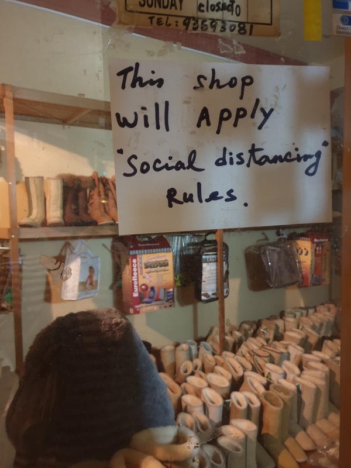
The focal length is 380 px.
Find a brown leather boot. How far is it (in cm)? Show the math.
Pixel: (98, 203)
Endpoints: (93, 172), (102, 224)
Size in the image = √((102 - 93)² + (224 - 172)²) = 53 px
Actual size ≈ 27.2 cm
Depth = focal length × actual size / size in the image = 380 × 27.2 / 53 = 195.0 cm
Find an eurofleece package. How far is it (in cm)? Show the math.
Pixel: (146, 274)
Endpoints: (144, 237), (148, 311)
Size in the image = √((148 - 144)² + (311 - 237)²) = 74 px
Actual size ≈ 42.0 cm
Depth = focal length × actual size / size in the image = 380 × 42.0 / 74 = 215.7 cm
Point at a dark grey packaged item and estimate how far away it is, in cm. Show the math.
Pixel: (209, 271)
Endpoints: (207, 302), (212, 240)
Size in the image = √((212 - 207)² + (302 - 240)²) = 62 px
Actual size ≈ 36.9 cm
Depth = focal length × actual size / size in the image = 380 × 36.9 / 62 = 226.2 cm
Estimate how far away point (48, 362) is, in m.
1.786
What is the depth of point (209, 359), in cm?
242.9
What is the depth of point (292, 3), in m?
1.884
